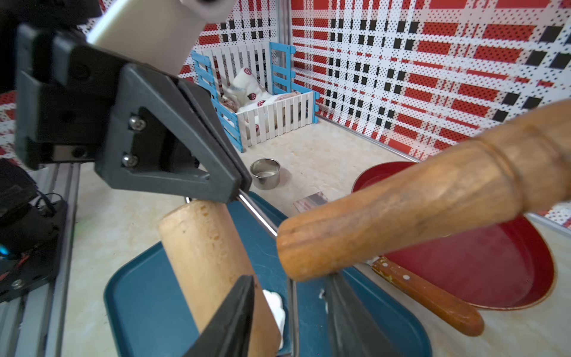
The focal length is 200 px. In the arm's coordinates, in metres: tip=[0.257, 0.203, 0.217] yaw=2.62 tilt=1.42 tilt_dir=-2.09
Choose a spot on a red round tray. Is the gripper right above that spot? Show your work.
Red round tray: pixel (490, 264)
Where the gripper would land: (287, 289)
Offset right in the picture ≈ 0.316 m
Offset up in the picture ≈ 0.133 m
Picture right, in the arm's axes = (cos(yaw), sin(yaw)) = (cos(2.62), sin(2.62)) = (-0.867, 0.498)
Picture up, in the arm's axes = (-sin(yaw), cos(yaw)) = (-0.498, -0.867)
Move = offset right · picture right + offset up · picture up = 0.316 · (-0.867, 0.498) + 0.133 · (-0.498, -0.867) = (-0.340, 0.042) m
Target = tip + move = (0.257, 0.203) + (-0.340, 0.042) = (-0.083, 0.245) m
Length of the move = √((-0.340)² + 0.042²) = 0.343 m
Lined up (within 0.02 m)? 0.343 ≥ 0.02, so no
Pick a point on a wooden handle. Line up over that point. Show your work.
Wooden handle: pixel (502, 175)
Where the gripper would land: (287, 289)
Offset right in the picture ≈ 0.064 m
Offset up in the picture ≈ 0.001 m
Picture right, in the arm's axes = (cos(yaw), sin(yaw)) = (cos(2.62), sin(2.62)) = (-0.867, 0.498)
Picture up, in the arm's axes = (-sin(yaw), cos(yaw)) = (-0.498, -0.867)
Move = offset right · picture right + offset up · picture up = 0.064 · (-0.867, 0.498) + 0.001 · (-0.498, -0.867) = (-0.056, 0.031) m
Target = tip + move = (0.257, 0.203) + (-0.056, 0.031) = (0.201, 0.234) m
Length of the move = √((-0.056)² + 0.031²) = 0.064 m
Lined up before the move (within 0.02 m)? 0.064 ≥ 0.02, so no
